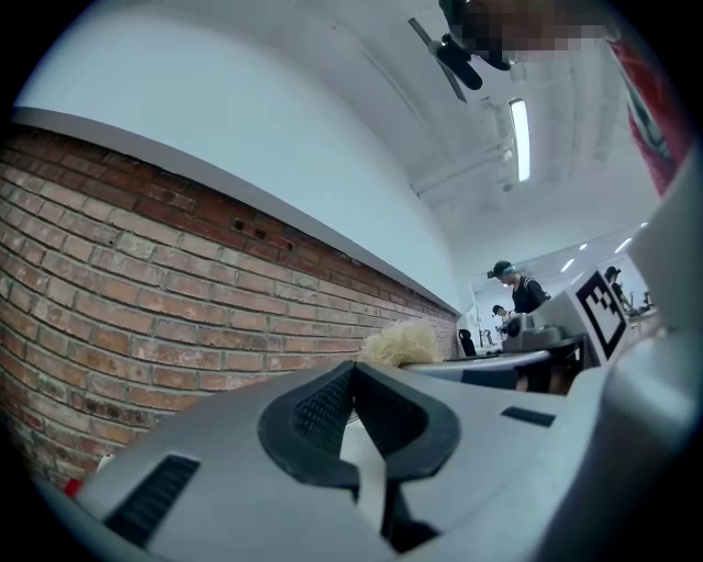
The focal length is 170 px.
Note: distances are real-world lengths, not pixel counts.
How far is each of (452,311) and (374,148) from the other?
2.331 meters

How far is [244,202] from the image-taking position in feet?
1.497

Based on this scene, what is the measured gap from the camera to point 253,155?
1.333 feet

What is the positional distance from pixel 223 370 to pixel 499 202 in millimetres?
4000

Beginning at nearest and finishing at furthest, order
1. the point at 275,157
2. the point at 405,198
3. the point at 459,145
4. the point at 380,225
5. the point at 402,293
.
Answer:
1. the point at 275,157
2. the point at 380,225
3. the point at 402,293
4. the point at 405,198
5. the point at 459,145

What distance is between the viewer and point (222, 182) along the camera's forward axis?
37.1cm

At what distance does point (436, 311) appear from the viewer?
72.56 inches

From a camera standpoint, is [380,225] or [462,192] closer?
[380,225]

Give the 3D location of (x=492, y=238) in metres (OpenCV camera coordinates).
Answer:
(2.711, -0.813, 2.586)

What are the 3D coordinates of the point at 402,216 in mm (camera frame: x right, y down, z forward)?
(410, -519, 1260)

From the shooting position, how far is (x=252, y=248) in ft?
1.629

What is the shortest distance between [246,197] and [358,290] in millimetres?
634

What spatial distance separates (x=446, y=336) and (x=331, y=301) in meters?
1.983

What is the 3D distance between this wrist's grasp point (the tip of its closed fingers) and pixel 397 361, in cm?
2.4

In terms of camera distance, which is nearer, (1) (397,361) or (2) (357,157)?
(1) (397,361)

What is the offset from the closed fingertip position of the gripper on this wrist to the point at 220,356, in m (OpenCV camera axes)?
(-0.360, 0.149, 0.244)

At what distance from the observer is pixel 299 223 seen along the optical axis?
22.39 inches

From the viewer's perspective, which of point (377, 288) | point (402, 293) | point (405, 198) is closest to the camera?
point (377, 288)

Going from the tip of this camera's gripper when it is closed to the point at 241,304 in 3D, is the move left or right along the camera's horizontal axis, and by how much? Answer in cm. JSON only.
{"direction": "left", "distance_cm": 33.3}

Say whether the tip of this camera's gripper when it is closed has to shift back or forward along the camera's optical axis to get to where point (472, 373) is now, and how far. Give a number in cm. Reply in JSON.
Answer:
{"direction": "back", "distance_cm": 3.5}

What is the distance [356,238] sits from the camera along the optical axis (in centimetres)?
69.8

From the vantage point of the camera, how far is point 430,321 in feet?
5.198

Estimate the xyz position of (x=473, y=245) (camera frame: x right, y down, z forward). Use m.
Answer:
(2.402, -0.701, 2.803)

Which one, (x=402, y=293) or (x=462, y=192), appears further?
(x=462, y=192)

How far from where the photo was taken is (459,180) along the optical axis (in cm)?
169.4

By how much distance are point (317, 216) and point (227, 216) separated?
1.002 feet

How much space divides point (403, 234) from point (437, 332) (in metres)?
1.244
